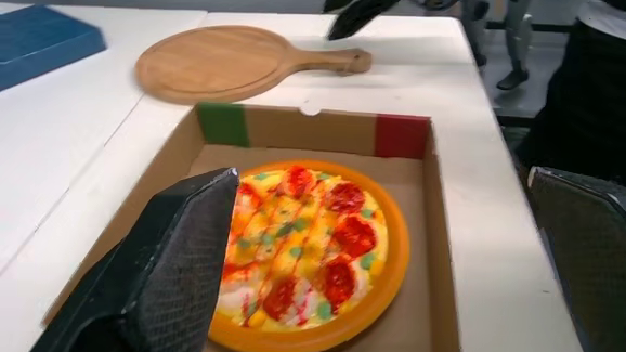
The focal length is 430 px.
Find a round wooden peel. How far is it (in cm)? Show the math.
Position in the image: (227, 64)
Edge pixels: (135, 68), (370, 56)
Apparent size = sqrt((370 - 135)^2 + (68 - 56)^2) = 235 px
Actual size ≈ 28.6 cm
Depth = focal length * actual size / apparent size = 430 * 28.6 / 235 = 52.3 cm
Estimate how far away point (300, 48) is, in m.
0.577
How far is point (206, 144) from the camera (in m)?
0.409
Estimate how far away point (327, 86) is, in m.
0.501
